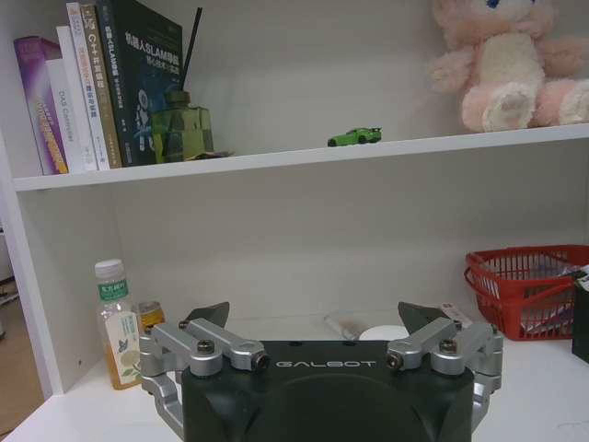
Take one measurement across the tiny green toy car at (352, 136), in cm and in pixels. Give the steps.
Actual span ≈ 7.6 cm
Opposite edges: (330, 139), (381, 133)
Span in pixels = √((381 - 330)² + (139 - 133)²) = 51 px
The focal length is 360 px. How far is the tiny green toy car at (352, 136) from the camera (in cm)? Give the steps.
Distance = focal length × actual span / span in pixels = 360 × 7.6 / 51 = 53.6 cm
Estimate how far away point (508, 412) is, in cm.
45.1
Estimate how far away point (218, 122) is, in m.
0.720
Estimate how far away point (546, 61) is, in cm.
56.7
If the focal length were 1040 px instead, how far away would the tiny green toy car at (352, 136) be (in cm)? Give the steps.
Distance = focal length × actual span / span in pixels = 1040 × 7.6 / 51 = 155.0 cm
